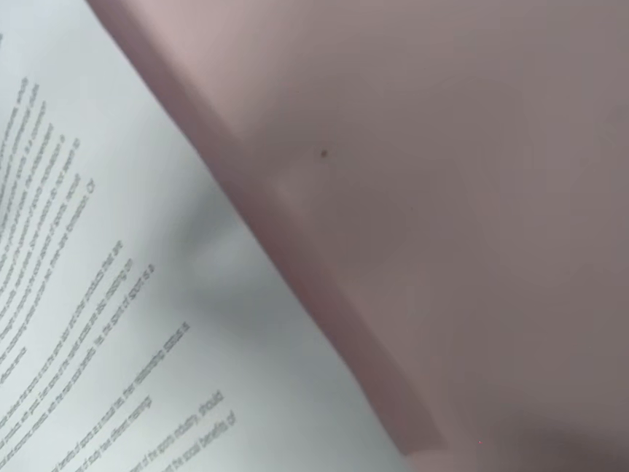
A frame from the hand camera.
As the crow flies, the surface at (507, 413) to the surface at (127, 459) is 129 mm.
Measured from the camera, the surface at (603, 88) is 136 mm away.
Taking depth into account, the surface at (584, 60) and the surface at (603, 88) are 8 mm apart.
